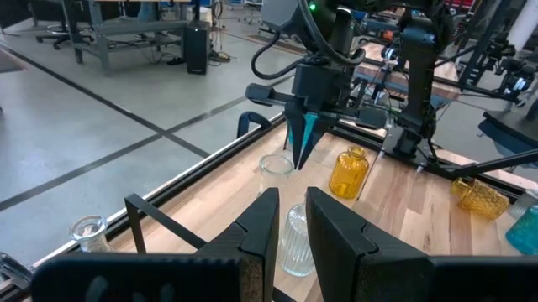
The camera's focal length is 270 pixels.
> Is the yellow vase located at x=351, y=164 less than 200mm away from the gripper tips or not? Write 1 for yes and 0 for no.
0
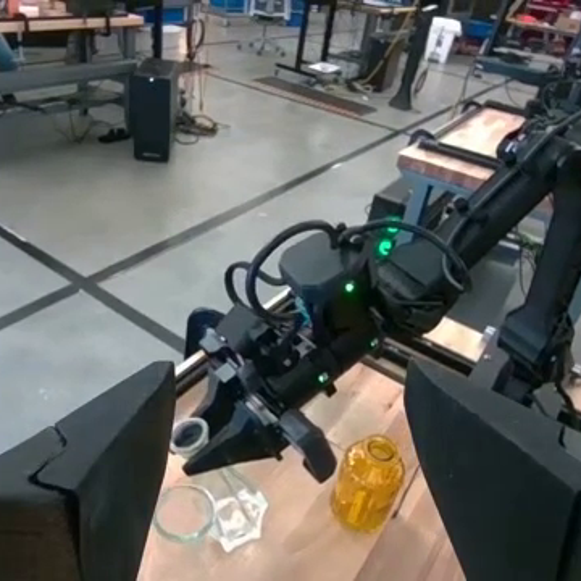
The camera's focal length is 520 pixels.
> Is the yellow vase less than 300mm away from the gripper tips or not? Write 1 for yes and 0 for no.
0
